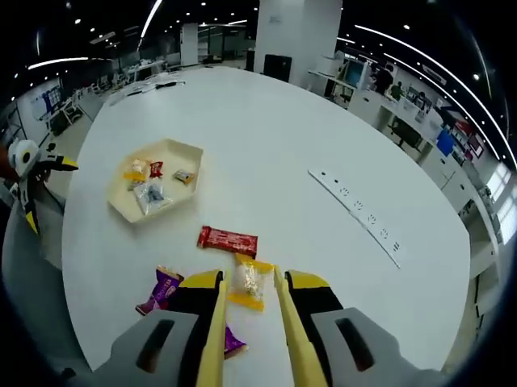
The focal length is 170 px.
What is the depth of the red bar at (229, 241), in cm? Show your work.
Real size ≈ 8.6 cm
Edges: (198, 235), (257, 248)
Size in pixels = √((257 − 198)² + (248 − 235)²) = 60 px
Distance from the camera = focal length × real size / size in pixels = 170 × 8.6 / 60 = 24.4 cm
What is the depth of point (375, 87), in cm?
208.5
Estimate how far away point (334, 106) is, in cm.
73.1
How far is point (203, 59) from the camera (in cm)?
426.3
